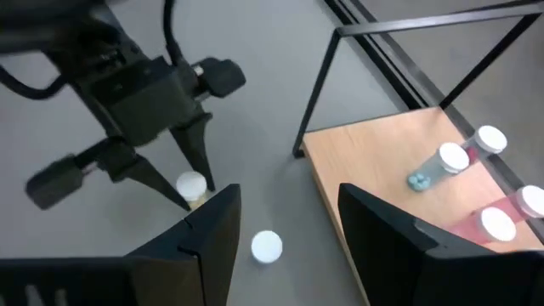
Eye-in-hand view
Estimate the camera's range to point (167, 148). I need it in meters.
Roughly 0.336 m
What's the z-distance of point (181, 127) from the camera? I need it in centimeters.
Roughly 23.9 cm
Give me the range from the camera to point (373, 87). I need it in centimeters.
Roughly 42.3 cm
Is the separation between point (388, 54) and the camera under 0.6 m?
Yes
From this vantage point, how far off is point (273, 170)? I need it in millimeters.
Roughly 338 mm
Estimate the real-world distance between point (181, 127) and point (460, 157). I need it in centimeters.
Roughly 24.6 cm
